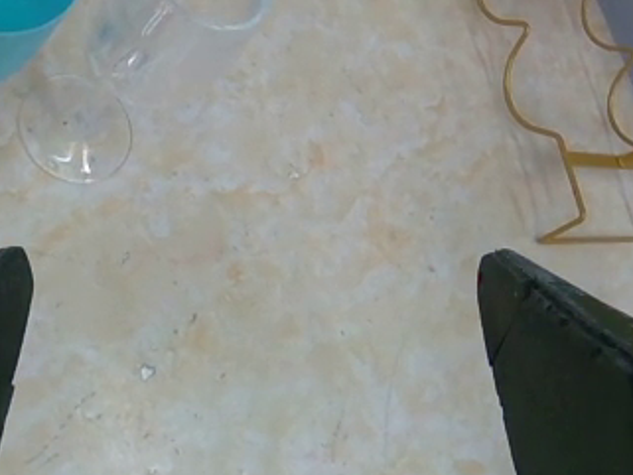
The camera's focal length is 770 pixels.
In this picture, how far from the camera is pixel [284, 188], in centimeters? Estimated at 51.7 centimeters.
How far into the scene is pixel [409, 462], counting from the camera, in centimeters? Approximately 51.5 centimeters.
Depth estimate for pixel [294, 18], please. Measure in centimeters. Pixel [294, 18] sits about 56.5 centimeters away.
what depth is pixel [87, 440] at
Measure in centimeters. Looks like 40.3 centimeters.
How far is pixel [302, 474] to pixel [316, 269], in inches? approx 5.0 inches
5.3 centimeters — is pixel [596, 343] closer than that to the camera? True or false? false
